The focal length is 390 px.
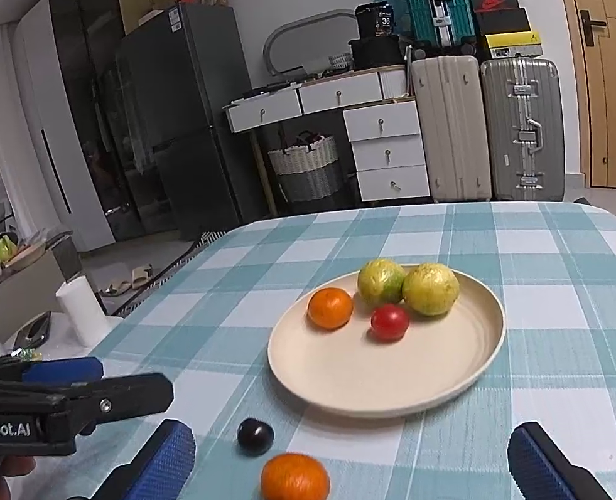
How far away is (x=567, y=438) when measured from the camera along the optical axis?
0.586ft

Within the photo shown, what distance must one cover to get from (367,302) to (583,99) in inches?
83.91

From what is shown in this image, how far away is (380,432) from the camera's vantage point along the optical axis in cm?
23.2

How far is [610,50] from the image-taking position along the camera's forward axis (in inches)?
55.88

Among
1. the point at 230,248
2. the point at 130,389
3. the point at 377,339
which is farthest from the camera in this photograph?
the point at 230,248

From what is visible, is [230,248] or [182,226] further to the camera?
[182,226]

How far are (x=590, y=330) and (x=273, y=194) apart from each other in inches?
81.92

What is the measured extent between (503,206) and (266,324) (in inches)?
15.92

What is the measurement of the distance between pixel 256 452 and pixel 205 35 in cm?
226.1

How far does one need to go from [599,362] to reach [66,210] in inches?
143.62

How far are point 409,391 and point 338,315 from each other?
0.105 meters

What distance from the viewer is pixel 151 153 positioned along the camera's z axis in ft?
7.445

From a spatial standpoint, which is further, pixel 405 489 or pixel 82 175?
pixel 82 175

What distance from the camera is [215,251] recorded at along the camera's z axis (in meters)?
0.667

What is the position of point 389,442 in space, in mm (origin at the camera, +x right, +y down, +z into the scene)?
(52, 124, 223)

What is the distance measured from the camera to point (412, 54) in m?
1.569

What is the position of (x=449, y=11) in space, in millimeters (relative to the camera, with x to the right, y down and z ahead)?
(572, -1095, 1393)

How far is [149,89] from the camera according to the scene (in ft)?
6.743

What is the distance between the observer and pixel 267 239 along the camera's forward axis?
2.137ft

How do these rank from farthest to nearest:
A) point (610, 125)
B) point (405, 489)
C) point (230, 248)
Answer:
point (610, 125), point (230, 248), point (405, 489)

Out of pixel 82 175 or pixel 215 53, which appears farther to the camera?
pixel 82 175

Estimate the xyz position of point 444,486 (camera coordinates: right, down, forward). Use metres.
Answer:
(0.077, 0.134, 0.180)

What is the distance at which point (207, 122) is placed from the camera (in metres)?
1.997
